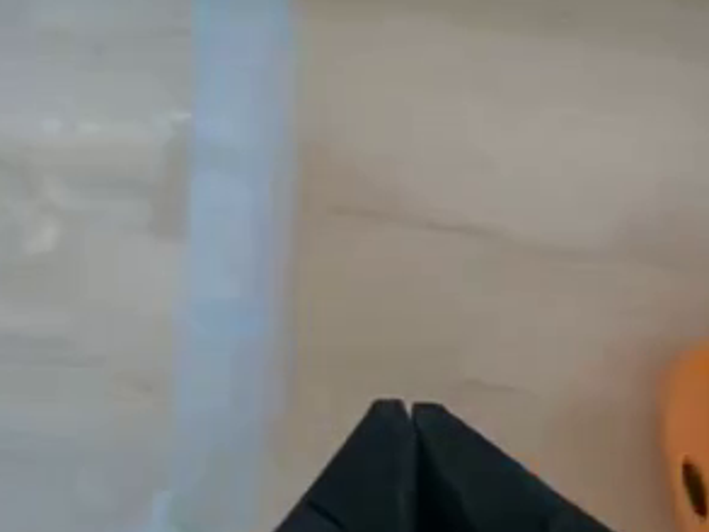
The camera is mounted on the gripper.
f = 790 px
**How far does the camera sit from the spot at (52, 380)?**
The depth is 27.2 cm.

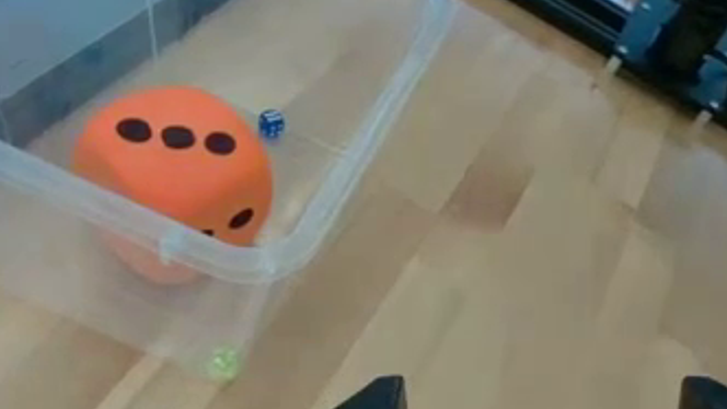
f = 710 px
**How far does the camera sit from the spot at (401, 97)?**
The depth is 38.7 cm.

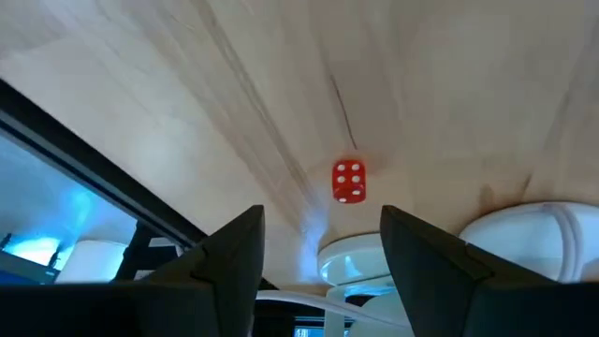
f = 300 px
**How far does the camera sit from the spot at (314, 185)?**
The depth is 15.7 cm.

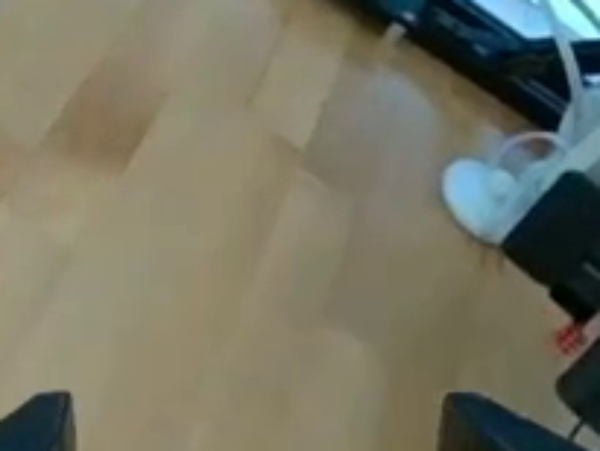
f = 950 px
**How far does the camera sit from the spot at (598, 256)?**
The depth is 54.5 cm.

